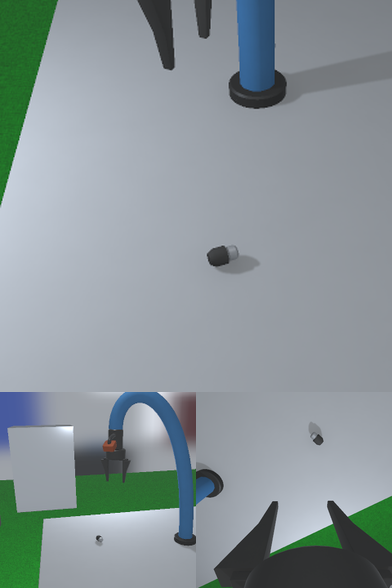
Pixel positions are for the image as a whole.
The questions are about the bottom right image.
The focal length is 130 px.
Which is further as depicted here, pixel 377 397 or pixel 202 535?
pixel 202 535

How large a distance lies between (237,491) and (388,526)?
1714 millimetres

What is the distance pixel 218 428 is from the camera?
357 mm

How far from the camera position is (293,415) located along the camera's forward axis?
34.3 cm

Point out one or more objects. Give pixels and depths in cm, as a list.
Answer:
- plug [317,438]: 34.6 cm

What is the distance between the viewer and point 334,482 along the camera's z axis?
1.388 ft

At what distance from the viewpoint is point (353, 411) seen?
0.339m

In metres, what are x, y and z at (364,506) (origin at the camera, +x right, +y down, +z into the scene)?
(0.249, 0.057, 0.460)

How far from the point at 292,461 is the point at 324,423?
0.134 m

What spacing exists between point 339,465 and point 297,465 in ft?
0.413

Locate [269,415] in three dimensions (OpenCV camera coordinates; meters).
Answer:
(-0.064, -0.193, 0.344)

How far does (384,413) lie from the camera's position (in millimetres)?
340

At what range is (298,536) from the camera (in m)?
0.522

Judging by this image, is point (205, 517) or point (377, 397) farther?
point (205, 517)

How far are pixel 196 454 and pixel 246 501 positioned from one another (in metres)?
0.200

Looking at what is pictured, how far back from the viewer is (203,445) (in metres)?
0.377

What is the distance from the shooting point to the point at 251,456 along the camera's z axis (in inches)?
15.30

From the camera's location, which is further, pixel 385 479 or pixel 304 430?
pixel 385 479
